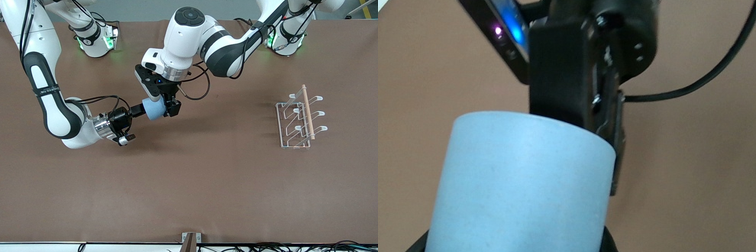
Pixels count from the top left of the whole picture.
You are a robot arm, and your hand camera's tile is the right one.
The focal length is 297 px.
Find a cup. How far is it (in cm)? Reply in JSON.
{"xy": [518, 216], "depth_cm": 9.5}
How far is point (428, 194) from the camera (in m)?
0.48
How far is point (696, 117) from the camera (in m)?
0.48
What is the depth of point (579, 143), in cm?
10.3
